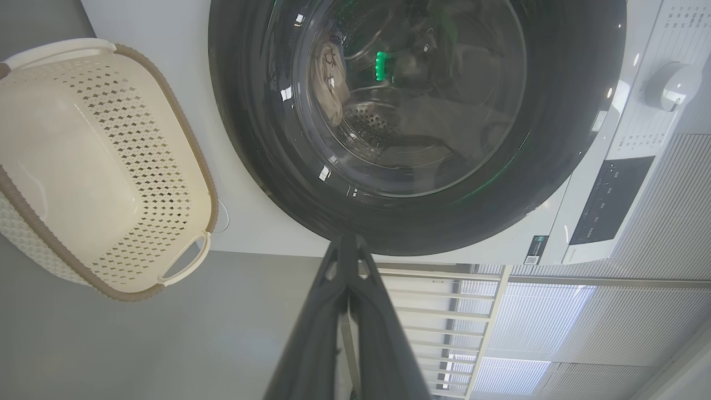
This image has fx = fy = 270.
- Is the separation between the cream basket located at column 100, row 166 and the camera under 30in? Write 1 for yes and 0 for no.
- 1
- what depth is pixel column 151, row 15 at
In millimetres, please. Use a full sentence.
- Pixel column 151, row 15 lies at roughly 344mm from the camera.
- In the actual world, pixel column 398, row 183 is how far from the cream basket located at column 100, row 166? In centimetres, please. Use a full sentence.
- Measured in 3D, the distance from pixel column 398, row 183 to the cream basket located at column 100, row 166 is 47cm.
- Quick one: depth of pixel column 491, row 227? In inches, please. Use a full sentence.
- Pixel column 491, row 227 has a depth from the camera of 15in.
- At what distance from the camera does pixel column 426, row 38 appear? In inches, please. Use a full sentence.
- In this image, the depth of pixel column 426, row 38 is roughly 14in.
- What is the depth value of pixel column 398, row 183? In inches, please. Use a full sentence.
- In this image, the depth of pixel column 398, row 183 is roughly 17in.
